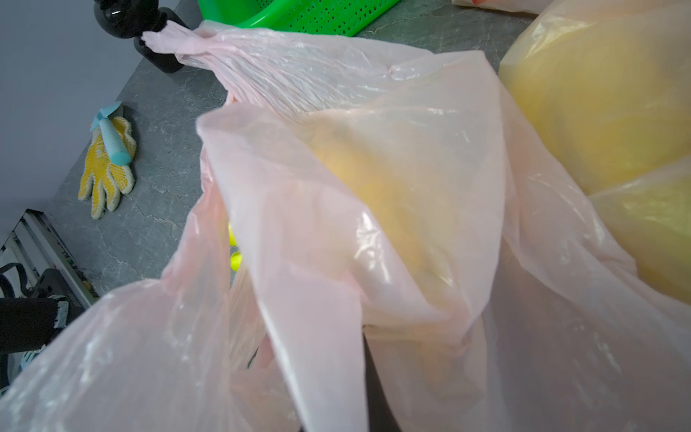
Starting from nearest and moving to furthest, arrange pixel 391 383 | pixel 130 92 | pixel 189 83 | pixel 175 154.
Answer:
pixel 391 383
pixel 175 154
pixel 189 83
pixel 130 92

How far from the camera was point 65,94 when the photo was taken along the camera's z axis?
0.464 metres

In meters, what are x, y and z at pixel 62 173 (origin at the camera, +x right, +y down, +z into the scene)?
(-0.582, -0.069, 0.493)

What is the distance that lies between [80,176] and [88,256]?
0.628 feet

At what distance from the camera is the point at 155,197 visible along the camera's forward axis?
14.23 inches

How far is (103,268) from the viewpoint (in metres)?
0.355

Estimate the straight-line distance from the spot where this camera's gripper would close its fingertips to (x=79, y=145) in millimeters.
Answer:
705

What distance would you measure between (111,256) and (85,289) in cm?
5.5

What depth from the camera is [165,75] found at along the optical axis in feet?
1.519

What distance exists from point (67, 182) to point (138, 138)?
0.656 ft

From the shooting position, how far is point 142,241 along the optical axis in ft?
1.123

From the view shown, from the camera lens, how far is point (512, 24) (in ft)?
0.770

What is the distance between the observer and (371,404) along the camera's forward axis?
0.070 m

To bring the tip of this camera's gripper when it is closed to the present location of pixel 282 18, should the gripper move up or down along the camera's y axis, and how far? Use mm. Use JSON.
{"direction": "up", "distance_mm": 216}

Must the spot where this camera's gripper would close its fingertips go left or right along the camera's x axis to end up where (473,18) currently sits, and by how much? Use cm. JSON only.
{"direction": "right", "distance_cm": 13.1}

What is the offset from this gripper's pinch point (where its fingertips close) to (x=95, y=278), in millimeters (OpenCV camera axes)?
(-372, 43, 260)

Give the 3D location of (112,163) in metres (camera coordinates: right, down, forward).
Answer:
(-0.396, -0.073, 0.406)

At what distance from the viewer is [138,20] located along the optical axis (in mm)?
377

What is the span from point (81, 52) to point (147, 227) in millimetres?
398

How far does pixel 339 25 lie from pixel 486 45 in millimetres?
159

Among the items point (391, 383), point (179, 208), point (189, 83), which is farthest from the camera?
point (189, 83)

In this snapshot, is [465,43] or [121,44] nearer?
[465,43]

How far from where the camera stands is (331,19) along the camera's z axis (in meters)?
0.267

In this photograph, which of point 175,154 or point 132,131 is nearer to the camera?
point 175,154

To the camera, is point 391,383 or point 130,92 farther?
point 130,92

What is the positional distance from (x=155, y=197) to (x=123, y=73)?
35.2 cm

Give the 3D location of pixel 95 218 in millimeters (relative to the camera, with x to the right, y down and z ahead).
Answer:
(-414, 13, 396)
